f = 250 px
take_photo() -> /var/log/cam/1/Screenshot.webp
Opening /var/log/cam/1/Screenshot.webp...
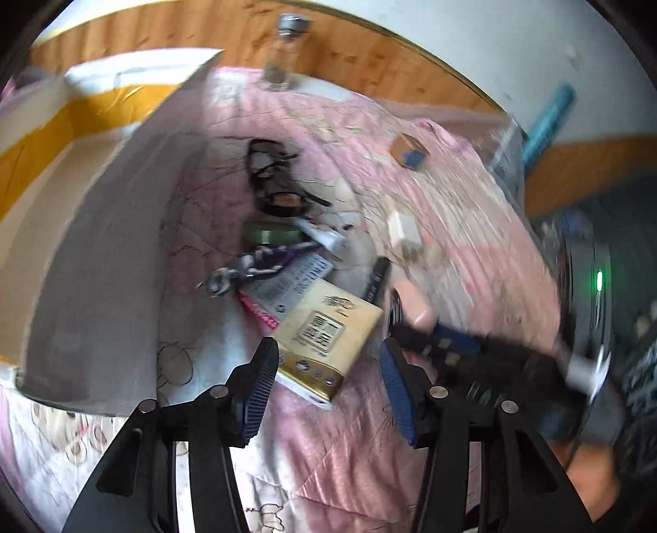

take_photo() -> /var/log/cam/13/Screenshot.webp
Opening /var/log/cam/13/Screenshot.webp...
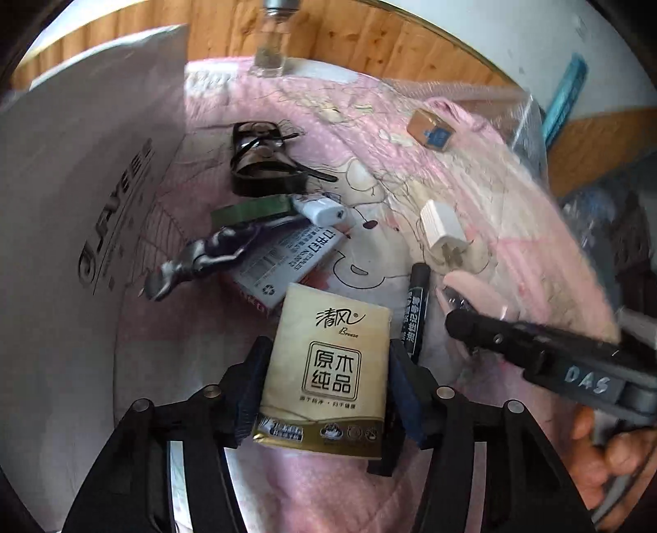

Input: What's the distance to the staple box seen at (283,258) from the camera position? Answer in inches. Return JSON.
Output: {"value_in": 5.2}
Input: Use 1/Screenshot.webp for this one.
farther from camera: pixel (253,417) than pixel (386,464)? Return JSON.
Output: {"value": false}
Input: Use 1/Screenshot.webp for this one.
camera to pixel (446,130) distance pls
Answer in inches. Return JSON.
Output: {"value_in": 24.9}
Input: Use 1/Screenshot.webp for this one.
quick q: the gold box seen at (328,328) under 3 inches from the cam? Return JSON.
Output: {"value": false}
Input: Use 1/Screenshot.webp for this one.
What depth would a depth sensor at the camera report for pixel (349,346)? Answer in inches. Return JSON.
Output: {"value_in": 6.1}
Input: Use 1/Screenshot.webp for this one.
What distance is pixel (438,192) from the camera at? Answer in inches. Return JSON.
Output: {"value_in": 16.0}
